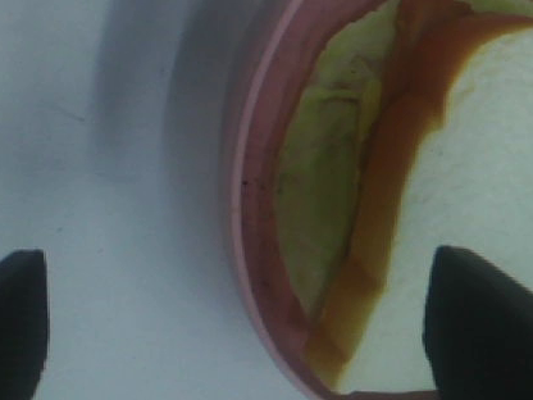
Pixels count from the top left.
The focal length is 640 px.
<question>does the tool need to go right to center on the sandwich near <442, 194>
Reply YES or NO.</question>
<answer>YES</answer>
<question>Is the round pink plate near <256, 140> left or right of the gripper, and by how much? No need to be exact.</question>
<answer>Right 9 mm</answer>
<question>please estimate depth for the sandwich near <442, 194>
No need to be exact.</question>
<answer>207 mm</answer>
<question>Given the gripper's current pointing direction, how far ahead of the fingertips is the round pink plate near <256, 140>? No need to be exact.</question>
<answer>107 mm</answer>
